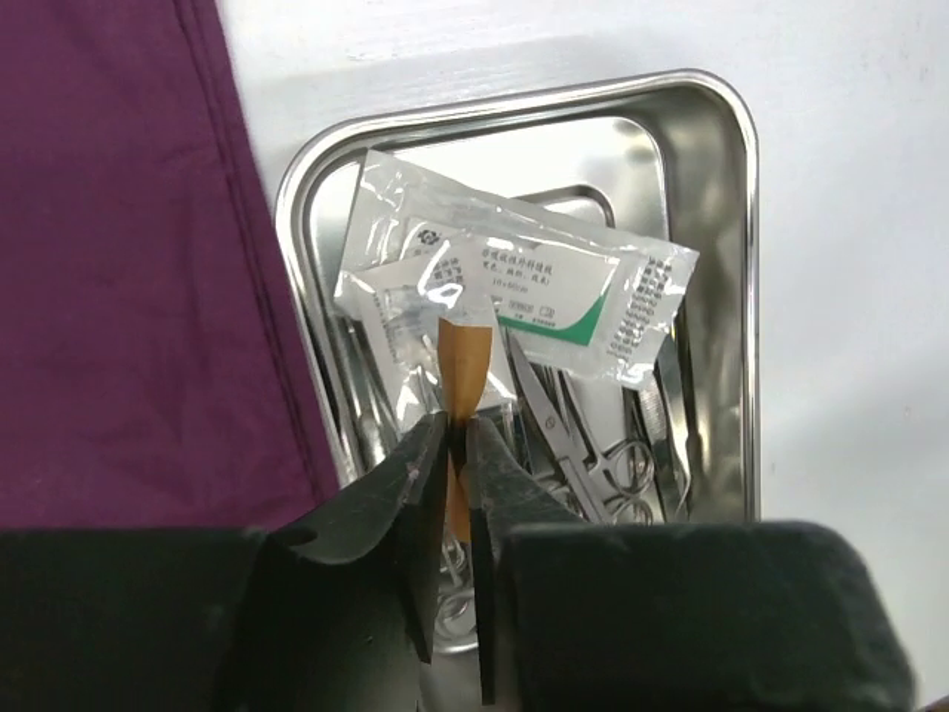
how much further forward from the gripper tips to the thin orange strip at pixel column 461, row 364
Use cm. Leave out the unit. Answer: 0.8
